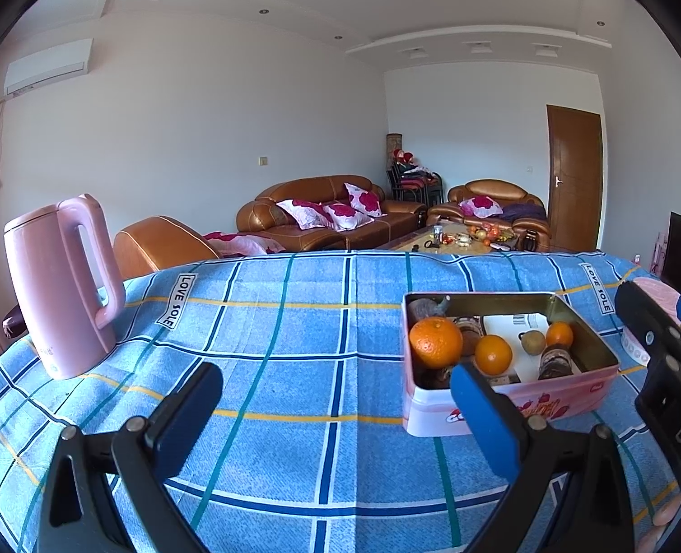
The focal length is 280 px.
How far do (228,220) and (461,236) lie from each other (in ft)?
6.631

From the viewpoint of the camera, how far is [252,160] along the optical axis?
2.467 meters

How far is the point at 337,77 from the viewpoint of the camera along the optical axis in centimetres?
306.9

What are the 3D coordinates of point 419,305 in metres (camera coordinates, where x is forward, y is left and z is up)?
(0.267, -0.079, -0.029)

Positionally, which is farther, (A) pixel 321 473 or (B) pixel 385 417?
(B) pixel 385 417

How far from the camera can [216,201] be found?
2272 mm

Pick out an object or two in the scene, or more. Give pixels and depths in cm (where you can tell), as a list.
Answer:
- big dimpled orange (436,341): 20.0 cm
- blue checked tablecloth (270,365): 26.1 cm
- pink tin (540,395): 14.7 cm
- glossy pink kettle (60,289)

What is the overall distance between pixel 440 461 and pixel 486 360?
10.3 centimetres

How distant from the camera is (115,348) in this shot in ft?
0.919

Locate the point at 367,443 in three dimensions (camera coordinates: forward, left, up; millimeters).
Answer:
(170, -20, -119)

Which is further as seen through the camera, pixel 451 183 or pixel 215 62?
pixel 451 183

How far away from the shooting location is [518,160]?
10.440ft

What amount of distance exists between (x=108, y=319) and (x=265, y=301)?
21.9 centimetres

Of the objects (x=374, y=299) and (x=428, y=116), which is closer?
(x=374, y=299)

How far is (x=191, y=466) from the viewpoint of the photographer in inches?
5.66

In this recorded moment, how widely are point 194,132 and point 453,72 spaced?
12.600 ft

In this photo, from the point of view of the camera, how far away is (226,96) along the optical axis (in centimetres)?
204.7

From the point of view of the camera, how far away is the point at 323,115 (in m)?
3.051
